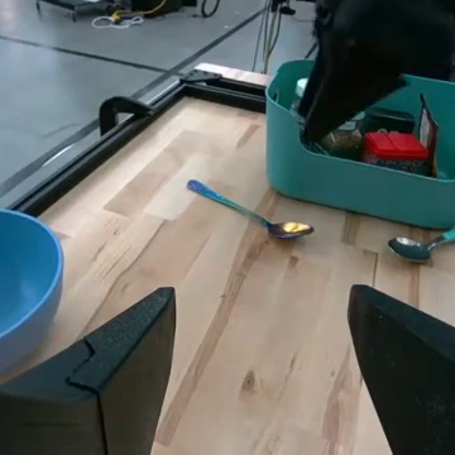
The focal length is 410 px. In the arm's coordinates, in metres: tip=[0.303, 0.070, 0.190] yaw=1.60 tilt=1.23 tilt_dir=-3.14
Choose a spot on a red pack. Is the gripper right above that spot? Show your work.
Red pack: pixel (394, 147)
Where the gripper would land: below the image
Gap right in the image ≈ 0.184 m
Gap up in the image ≈ 0.338 m
Image right, in the arm's axes = (cos(yaw), sin(yaw)) = (cos(1.60), sin(1.60)) = (-0.029, 1.000)
Image up, in the arm's axes = (-sin(yaw), cos(yaw)) = (-1.000, -0.029)
Move = gap right * image right + gap up * image up = 0.184 * (-0.029, 1.000) + 0.338 * (-1.000, -0.029) = (-0.343, 0.174) m
Target = tip + move = (0.303, 0.070) + (-0.343, 0.174) = (-0.040, 0.244) m
Length of the move = sqrt((-0.343)^2 + 0.174^2) = 0.385 m
Lined up (within 0.02 m)? 0.385 >= 0.02, so no
